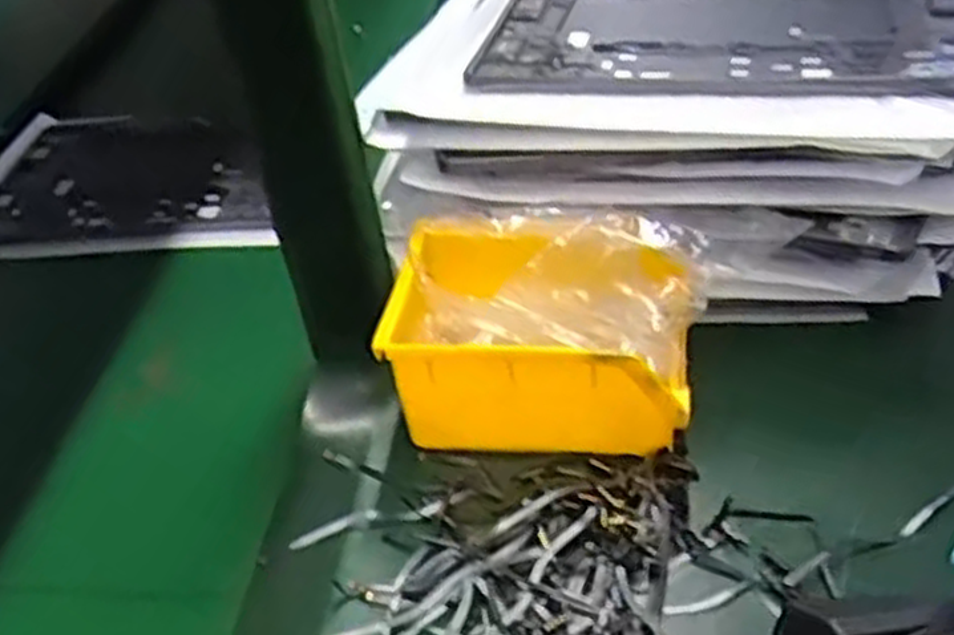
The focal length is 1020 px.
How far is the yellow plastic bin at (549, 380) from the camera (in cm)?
48.9
